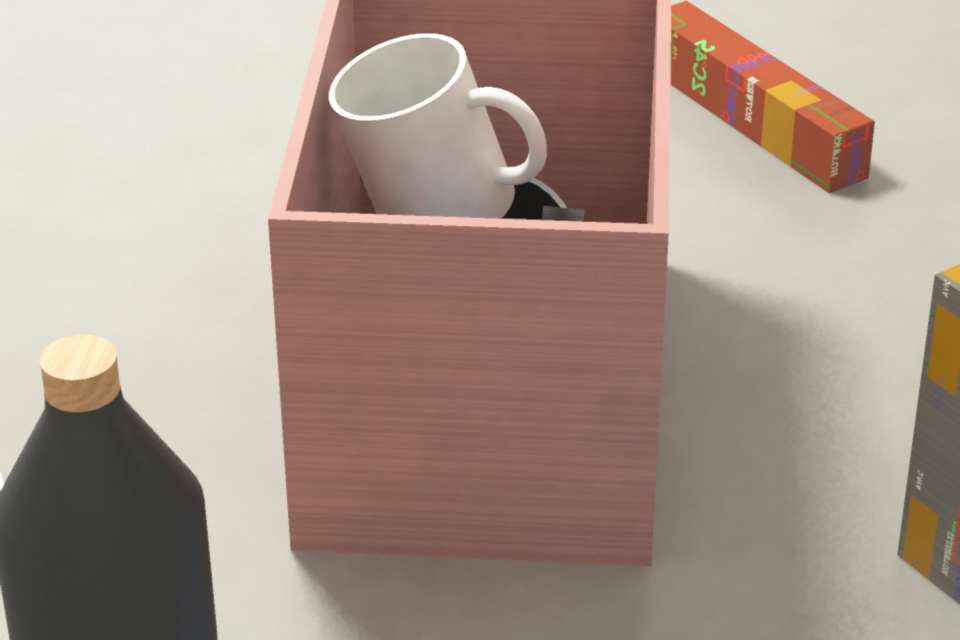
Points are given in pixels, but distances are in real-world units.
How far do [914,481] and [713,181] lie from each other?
403mm

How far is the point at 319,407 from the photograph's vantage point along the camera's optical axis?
122.9 centimetres

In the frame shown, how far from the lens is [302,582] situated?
4.161ft

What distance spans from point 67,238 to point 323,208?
296mm

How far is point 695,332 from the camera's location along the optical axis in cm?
145.5

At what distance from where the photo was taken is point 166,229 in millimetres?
1553

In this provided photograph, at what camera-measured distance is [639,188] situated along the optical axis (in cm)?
148.0

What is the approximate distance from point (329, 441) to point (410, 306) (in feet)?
0.333

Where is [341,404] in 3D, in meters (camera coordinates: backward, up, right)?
(-1.226, -0.045, -0.073)

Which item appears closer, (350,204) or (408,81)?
(408,81)

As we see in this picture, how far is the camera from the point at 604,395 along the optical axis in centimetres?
121.1

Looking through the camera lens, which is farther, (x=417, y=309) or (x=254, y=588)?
(x=254, y=588)

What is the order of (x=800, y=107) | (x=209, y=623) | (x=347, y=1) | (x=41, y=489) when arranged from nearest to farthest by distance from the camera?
(x=41, y=489)
(x=209, y=623)
(x=347, y=1)
(x=800, y=107)

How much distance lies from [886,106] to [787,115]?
0.120 m

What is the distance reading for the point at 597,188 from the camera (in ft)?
4.862

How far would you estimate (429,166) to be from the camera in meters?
1.272

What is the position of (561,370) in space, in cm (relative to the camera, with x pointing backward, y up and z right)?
(-120.3, -2.6, 4.2)

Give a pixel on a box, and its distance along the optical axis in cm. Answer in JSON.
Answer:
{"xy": [769, 101], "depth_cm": 160.8}
